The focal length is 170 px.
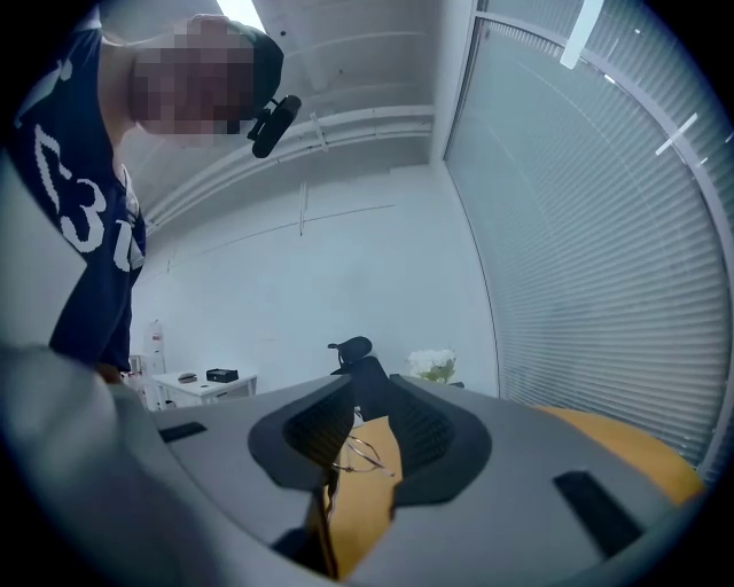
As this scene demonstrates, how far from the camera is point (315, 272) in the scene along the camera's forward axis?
1.45 m

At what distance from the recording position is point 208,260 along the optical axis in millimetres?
1687

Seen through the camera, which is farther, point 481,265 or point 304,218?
point 304,218

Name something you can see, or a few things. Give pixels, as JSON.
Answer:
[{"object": "glasses", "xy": [365, 456]}]

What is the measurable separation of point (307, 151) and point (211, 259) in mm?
1677

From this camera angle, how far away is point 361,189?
1.56 metres

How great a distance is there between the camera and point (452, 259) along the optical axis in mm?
1320

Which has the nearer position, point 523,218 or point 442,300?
point 523,218

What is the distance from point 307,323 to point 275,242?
89.1cm

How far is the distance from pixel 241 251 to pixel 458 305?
7.145 ft

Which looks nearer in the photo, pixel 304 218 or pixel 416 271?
pixel 416 271

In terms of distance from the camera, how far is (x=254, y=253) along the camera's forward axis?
1.58 meters

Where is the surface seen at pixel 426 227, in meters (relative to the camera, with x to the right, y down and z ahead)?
(0.485, -0.555, 1.400)

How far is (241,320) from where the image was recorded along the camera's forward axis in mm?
1458

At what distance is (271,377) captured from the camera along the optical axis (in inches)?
51.84

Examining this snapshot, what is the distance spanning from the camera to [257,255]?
1.57m

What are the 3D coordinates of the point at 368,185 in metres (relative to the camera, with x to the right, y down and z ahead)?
(-0.007, -1.064, 1.565)

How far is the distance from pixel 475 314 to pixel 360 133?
1787 millimetres
